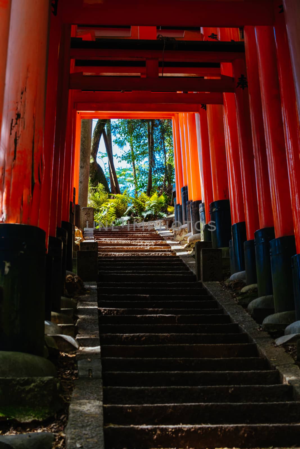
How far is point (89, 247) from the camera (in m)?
8.91
